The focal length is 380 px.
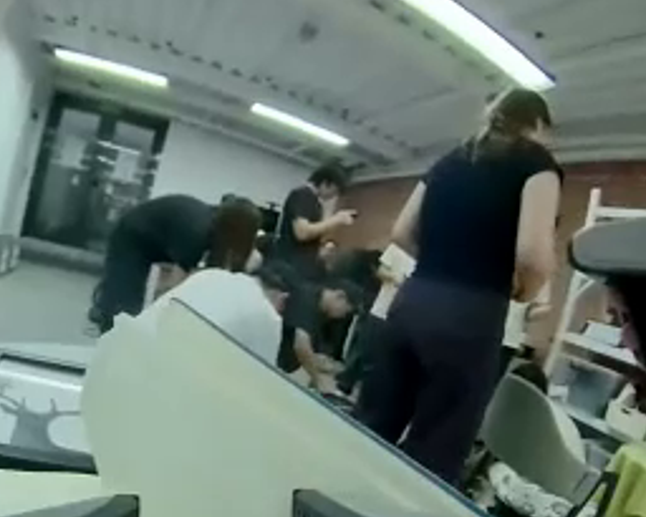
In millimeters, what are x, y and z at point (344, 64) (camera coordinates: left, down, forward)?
(-260, -1853, 3570)

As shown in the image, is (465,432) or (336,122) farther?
(336,122)

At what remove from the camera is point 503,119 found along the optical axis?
116.5 centimetres

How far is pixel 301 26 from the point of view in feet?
10.034

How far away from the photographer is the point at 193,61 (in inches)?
154.63

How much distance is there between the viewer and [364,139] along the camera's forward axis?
16.566 feet

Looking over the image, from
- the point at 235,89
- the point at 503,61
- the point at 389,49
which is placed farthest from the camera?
the point at 235,89

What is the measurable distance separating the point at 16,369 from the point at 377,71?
3875 millimetres

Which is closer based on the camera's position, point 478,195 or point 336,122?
point 478,195

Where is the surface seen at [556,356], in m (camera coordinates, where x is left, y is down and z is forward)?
(-1.622, 0.625, 2.497)

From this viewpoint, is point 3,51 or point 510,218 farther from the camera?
point 3,51

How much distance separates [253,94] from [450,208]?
150.97 inches

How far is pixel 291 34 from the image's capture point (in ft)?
10.507

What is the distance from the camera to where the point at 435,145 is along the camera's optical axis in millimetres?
4950

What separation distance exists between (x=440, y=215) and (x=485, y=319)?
30.6 centimetres

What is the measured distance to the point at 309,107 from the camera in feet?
15.162

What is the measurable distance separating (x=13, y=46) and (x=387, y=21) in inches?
133.48

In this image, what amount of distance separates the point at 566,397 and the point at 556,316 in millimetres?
1029

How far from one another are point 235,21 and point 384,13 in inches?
50.61

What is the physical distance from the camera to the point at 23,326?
2116 millimetres

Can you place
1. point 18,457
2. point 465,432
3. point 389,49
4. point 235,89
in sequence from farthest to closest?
point 235,89 → point 389,49 → point 465,432 → point 18,457

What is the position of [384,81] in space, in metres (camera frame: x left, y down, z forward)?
(-0.652, -1.734, 3.738)

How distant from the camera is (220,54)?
369.8 cm
